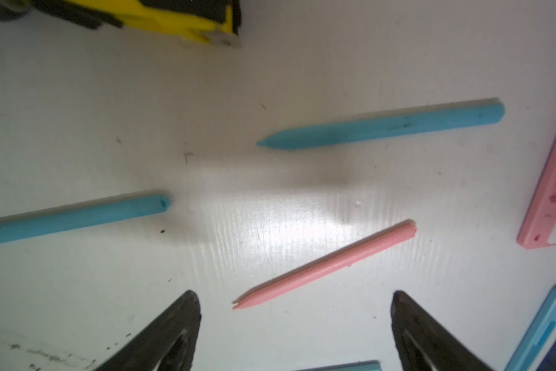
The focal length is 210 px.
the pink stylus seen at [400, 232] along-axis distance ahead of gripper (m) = 0.04
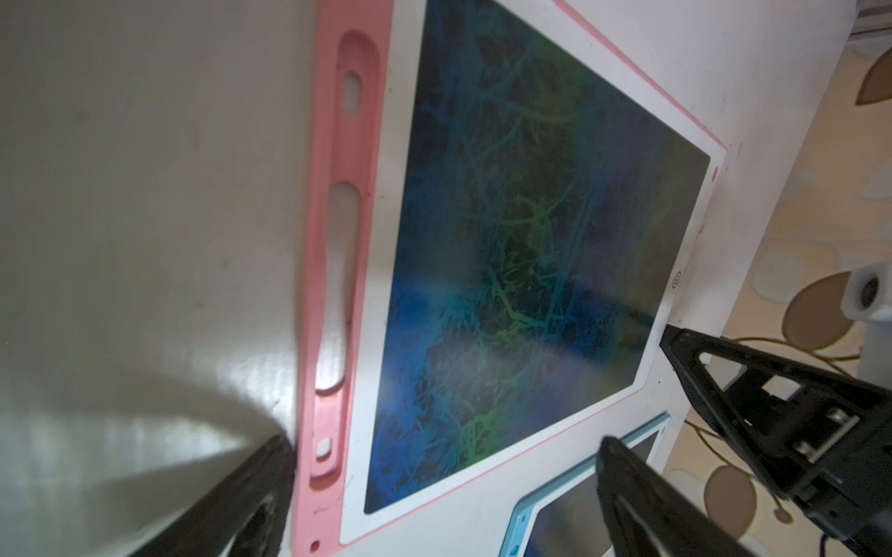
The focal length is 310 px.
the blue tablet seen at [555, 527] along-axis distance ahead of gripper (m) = 0.08
